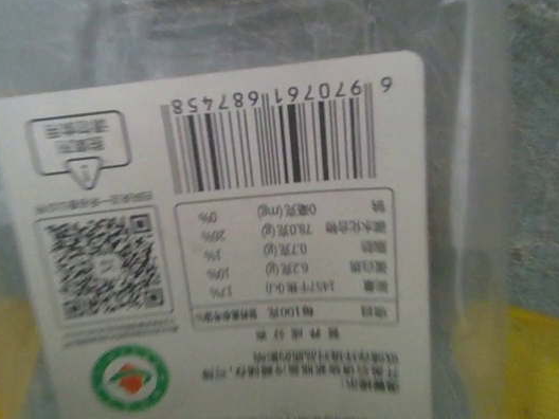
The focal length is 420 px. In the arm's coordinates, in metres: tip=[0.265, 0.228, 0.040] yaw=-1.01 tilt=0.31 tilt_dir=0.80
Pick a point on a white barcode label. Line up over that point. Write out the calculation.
White barcode label: at (234, 247)
Spot straight below the gripper: (252, 270)
Gap right in the image: about -0.005 m
Gap up in the image: about 0.007 m
Image right, in the arm's axes = (cos(yaw), sin(yaw)) = (cos(-1.01), sin(-1.01)) = (0.532, -0.847)
Image up, in the arm's axes = (-sin(yaw), cos(yaw)) = (0.847, 0.532)
Move = gap right * image right + gap up * image up = -0.005 * (0.532, -0.847) + 0.007 * (0.847, 0.532) = (0.003, 0.008) m
Goal = tip + move = (0.265, 0.228) + (0.003, 0.008) = (0.268, 0.236) m
Distance to move = sqrt(0.003^2 + 0.008^2) = 0.009 m
Already lined up (within 0.02 m)? 0.009 < 0.02, so yes
